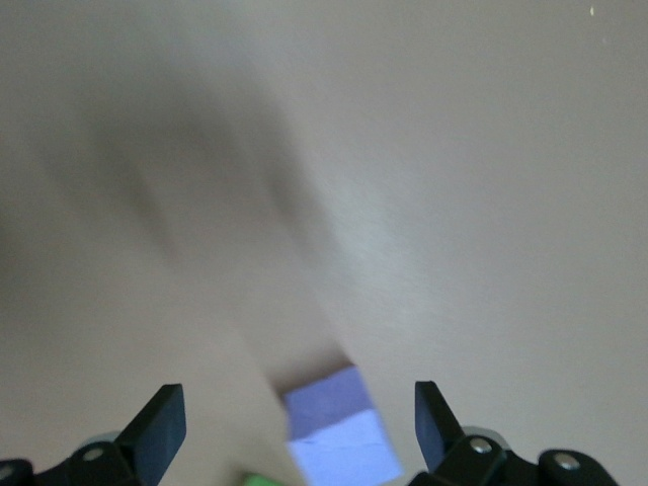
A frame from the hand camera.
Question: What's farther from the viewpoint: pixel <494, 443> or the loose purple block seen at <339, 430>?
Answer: The loose purple block seen at <339, 430>.

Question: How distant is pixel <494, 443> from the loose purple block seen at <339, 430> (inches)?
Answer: 6.7 inches.

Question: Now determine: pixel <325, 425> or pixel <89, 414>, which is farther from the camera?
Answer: Pixel <89, 414>.

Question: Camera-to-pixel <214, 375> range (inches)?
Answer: 11.9 inches.

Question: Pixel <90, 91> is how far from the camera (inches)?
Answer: 10.0 inches.

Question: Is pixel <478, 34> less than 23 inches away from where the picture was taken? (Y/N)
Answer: Y.

